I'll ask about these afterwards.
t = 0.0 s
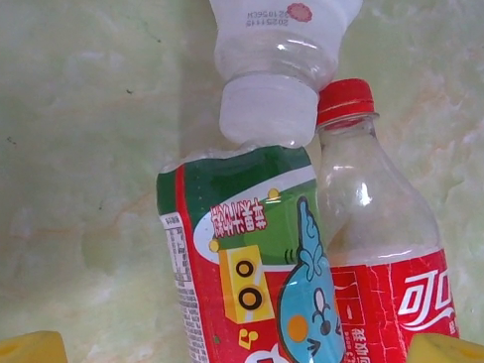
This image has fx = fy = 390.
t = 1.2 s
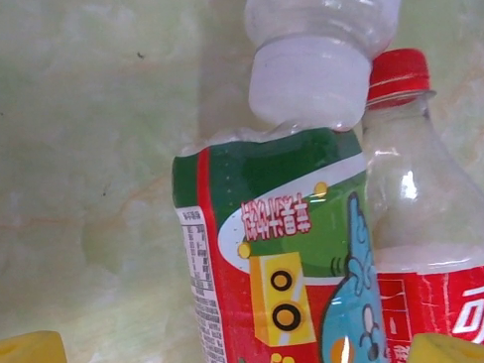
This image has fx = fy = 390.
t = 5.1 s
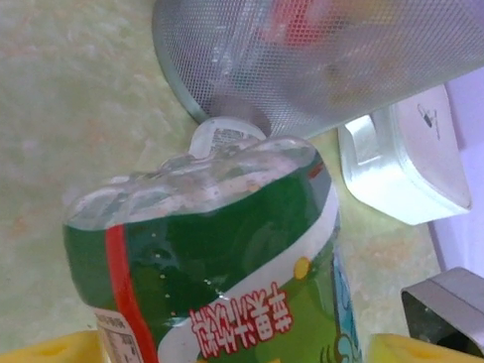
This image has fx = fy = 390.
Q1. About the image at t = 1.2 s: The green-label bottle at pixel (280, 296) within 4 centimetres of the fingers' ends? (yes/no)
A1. yes

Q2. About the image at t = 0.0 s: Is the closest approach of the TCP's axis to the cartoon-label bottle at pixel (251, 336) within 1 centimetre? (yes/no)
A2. no

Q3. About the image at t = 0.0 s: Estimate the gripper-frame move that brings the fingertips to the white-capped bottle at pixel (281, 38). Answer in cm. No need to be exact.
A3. right by 2 centimetres; up by 6 centimetres; forward by 9 centimetres

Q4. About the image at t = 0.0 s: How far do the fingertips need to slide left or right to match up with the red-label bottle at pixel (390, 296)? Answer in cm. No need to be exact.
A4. right by 6 centimetres

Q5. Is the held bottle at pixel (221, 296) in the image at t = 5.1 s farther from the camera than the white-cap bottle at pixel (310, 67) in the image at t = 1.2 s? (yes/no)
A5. no

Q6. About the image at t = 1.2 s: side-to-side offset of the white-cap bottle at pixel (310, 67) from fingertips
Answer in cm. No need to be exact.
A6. right by 2 centimetres

